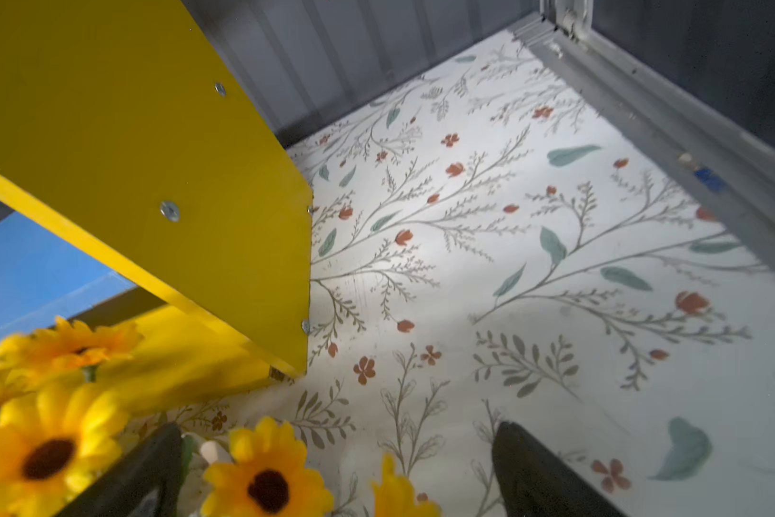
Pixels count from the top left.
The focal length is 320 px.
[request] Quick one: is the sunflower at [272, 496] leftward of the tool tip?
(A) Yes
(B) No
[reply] A
